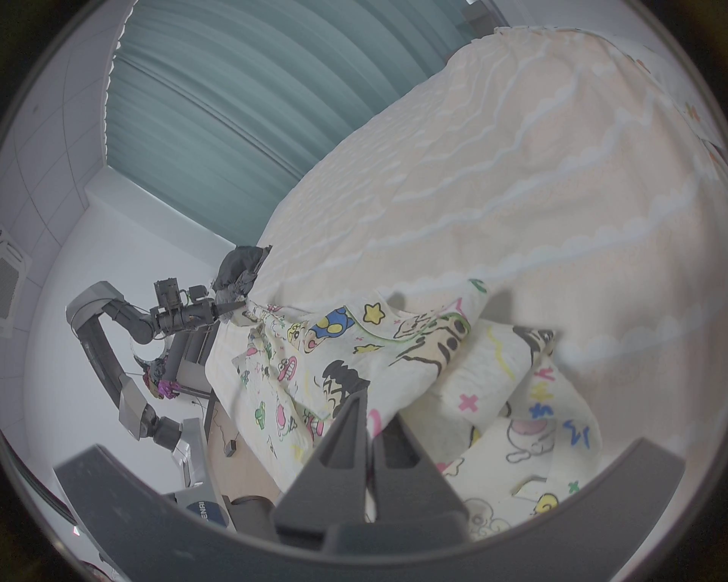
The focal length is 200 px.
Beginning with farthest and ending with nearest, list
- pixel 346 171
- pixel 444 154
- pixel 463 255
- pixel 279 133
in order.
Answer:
pixel 279 133 → pixel 346 171 → pixel 444 154 → pixel 463 255

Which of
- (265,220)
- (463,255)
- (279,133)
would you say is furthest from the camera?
(265,220)

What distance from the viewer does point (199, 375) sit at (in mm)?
1869

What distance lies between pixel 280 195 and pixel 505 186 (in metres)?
1.991

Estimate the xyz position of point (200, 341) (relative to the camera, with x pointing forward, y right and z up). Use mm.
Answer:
(1869, -1921, -589)

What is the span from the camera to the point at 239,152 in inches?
50.57

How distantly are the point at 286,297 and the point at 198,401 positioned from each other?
2.744 m

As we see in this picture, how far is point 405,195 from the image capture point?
287 millimetres

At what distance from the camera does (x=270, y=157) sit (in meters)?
1.351

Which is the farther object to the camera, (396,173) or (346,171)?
(346,171)

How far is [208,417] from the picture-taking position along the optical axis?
1.818 m

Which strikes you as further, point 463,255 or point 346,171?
point 346,171

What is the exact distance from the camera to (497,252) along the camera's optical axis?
5.97 inches

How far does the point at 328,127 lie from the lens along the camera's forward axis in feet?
3.762

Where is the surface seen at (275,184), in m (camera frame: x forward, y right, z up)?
(1.588, -0.819, 0.990)

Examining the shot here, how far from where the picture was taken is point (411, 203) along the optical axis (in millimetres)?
266

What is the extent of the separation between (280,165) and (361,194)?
1.490 meters

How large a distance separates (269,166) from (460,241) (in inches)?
73.07

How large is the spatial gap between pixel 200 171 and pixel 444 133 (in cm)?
226.4

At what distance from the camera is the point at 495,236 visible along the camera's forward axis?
158 mm

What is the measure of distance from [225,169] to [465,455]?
7.428 feet

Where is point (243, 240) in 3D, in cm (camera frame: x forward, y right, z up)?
(230.2, -158.1, 67.0)

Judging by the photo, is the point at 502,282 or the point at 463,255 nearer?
the point at 502,282
